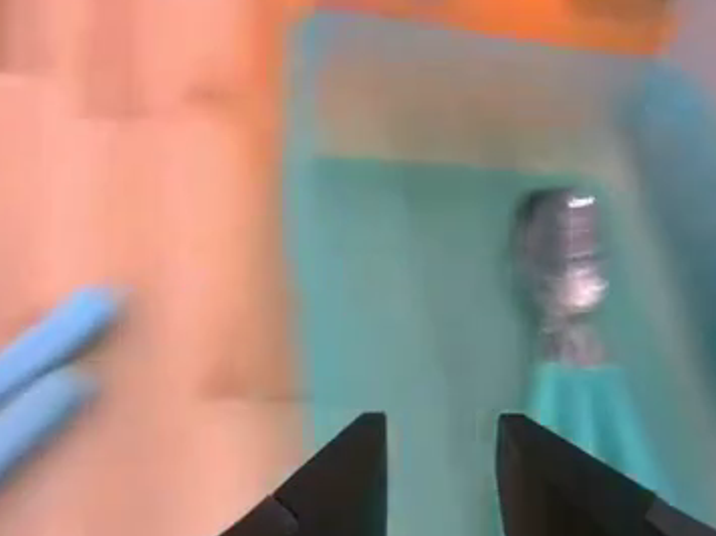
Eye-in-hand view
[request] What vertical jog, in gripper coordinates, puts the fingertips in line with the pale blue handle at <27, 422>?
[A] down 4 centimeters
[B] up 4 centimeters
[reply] A
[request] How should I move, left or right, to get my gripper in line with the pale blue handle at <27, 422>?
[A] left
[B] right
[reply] A
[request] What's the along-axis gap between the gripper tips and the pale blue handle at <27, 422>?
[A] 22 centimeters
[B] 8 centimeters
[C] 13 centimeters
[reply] B
